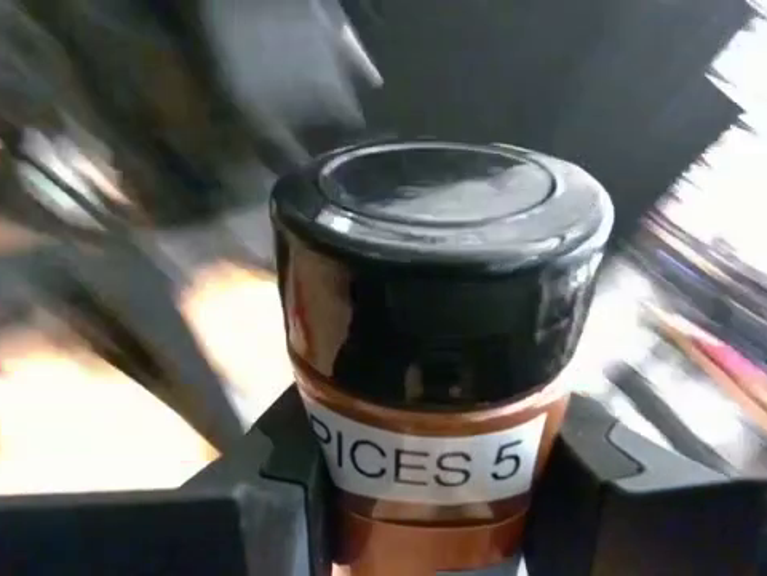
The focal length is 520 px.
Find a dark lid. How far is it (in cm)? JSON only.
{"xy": [443, 234], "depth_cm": 5.6}
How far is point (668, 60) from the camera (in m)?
1.508
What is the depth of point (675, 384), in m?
2.340
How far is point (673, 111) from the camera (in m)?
1.664
